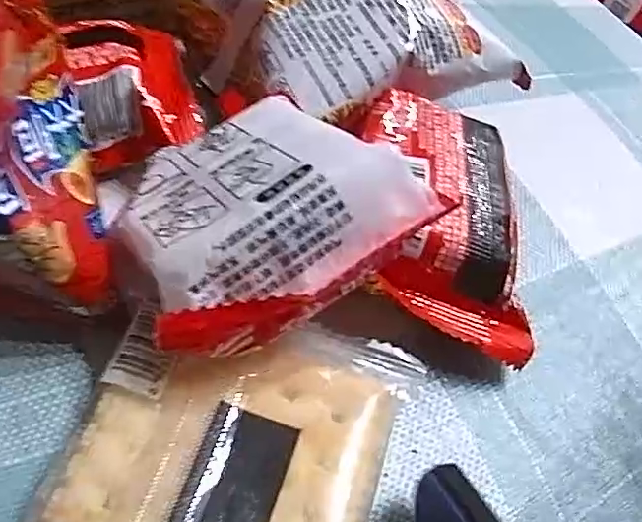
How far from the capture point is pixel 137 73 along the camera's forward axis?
5.83 inches

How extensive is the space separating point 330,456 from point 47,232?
73 mm

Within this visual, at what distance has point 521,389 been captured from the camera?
164mm

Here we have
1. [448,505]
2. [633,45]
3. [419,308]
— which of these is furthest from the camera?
[633,45]

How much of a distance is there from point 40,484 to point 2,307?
0.05m

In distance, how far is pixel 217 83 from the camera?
0.19 meters

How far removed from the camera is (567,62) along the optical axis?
29.9 cm

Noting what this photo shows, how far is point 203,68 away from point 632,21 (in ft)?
3.32

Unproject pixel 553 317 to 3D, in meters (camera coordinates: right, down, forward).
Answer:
(0.075, 0.016, 0.183)

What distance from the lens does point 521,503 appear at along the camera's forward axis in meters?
0.14

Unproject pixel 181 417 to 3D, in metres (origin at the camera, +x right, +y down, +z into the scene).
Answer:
(-0.027, 0.031, 0.113)

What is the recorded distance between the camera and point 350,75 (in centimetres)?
17.3

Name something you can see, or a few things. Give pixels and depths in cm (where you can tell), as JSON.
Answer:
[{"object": "white pack", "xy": [270, 212]}, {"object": "red pack", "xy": [458, 230], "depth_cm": 14.8}]

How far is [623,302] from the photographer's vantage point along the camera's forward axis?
19.6 centimetres

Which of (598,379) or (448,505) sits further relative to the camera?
(598,379)

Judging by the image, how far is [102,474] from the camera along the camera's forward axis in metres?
0.10

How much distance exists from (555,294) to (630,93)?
18.3 centimetres

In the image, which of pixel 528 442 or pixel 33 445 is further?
pixel 528 442
